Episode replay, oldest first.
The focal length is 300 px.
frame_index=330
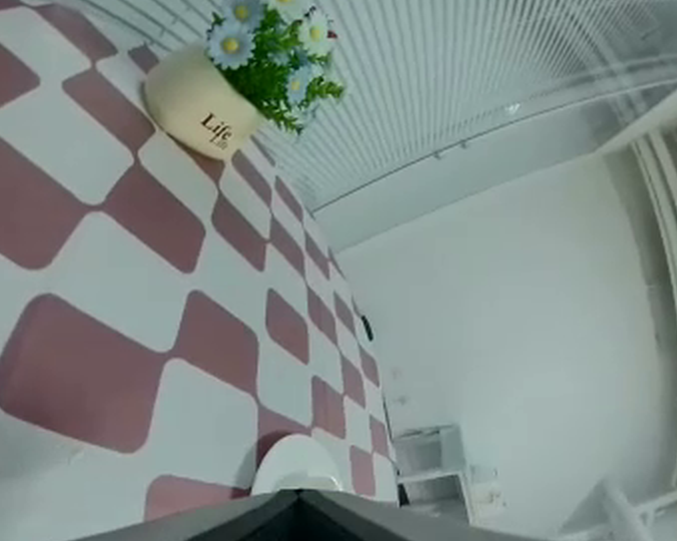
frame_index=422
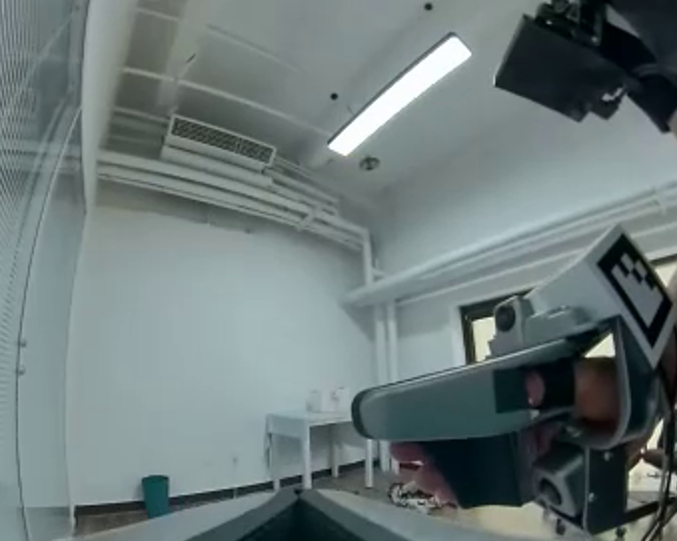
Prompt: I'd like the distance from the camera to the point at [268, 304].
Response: about 306 cm

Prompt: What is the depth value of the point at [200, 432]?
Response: about 212 cm

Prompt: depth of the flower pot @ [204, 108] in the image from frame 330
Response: about 27 cm

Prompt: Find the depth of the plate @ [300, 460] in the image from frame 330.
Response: about 22 cm

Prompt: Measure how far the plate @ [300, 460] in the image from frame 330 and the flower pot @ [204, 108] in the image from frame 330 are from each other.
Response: about 34 cm

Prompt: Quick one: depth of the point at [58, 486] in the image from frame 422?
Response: about 97 cm

